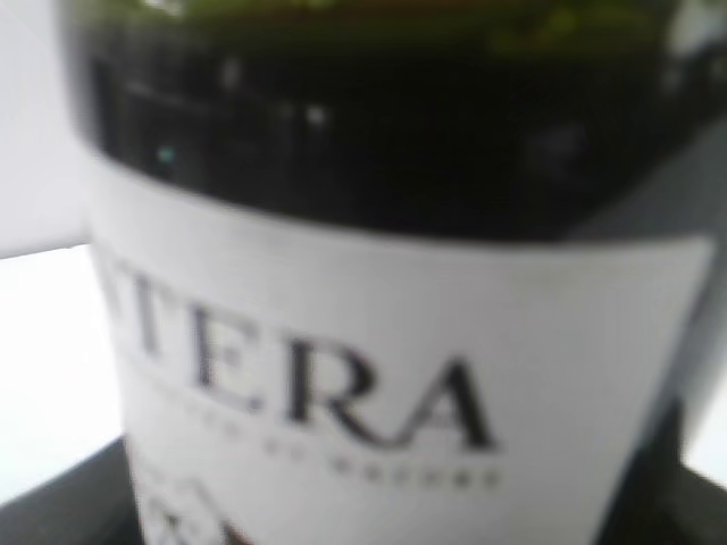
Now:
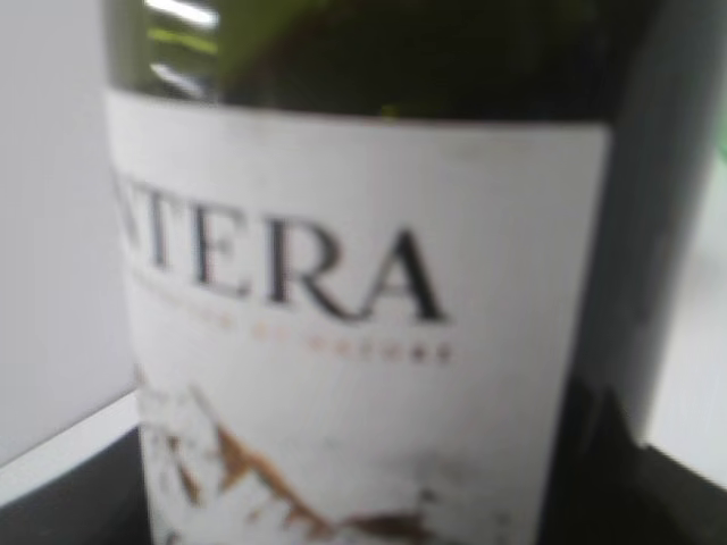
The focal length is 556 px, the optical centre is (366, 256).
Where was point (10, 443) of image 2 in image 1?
out of view
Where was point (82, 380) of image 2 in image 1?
out of view
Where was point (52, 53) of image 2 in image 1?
out of view
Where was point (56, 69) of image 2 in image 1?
out of view
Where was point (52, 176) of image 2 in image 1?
out of view
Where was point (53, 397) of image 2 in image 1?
out of view
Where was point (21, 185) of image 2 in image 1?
out of view
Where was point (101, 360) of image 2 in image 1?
out of view
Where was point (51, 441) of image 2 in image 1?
out of view
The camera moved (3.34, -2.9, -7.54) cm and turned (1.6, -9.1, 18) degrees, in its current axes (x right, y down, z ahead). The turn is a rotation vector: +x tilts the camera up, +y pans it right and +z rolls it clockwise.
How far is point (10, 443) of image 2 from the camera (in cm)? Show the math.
Same point in image 1: out of view, so can't triangulate
Depth by eye ≈ 37.2 cm
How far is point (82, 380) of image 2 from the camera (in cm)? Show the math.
Same point in image 1: out of view, so can't triangulate
Depth by eye ≈ 38.7 cm
